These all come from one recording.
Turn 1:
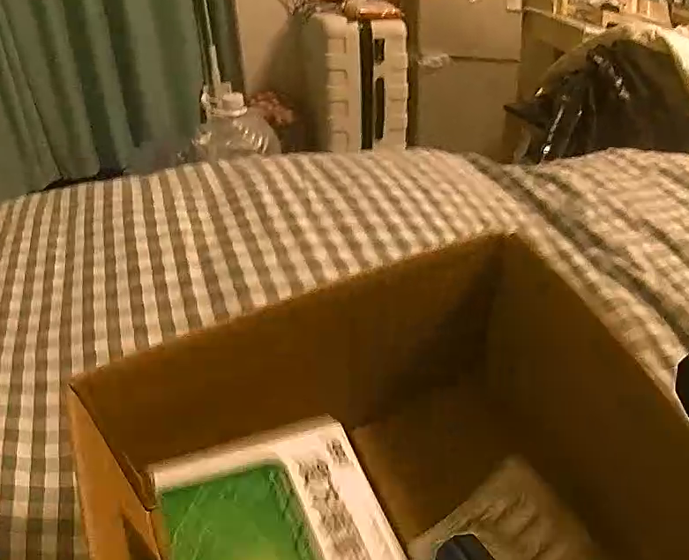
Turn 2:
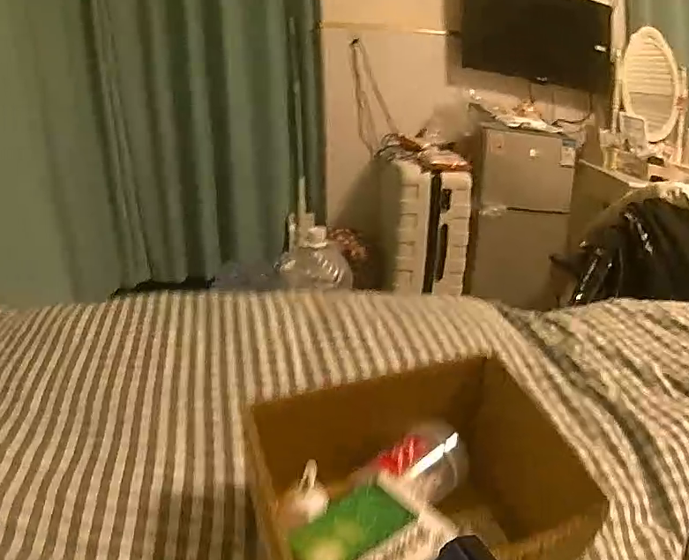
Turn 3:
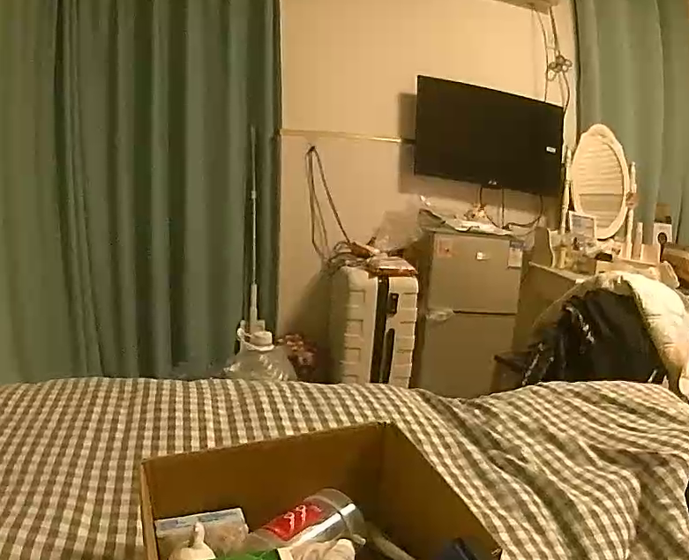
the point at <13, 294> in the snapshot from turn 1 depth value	38.1 cm.
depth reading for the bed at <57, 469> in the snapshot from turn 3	49.8 cm.
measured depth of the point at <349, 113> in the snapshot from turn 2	220.8 cm.
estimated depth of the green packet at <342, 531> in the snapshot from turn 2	32.2 cm.
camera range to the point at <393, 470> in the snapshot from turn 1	27.8 cm.
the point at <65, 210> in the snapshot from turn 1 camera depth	47.6 cm.
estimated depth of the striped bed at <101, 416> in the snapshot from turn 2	50.8 cm.
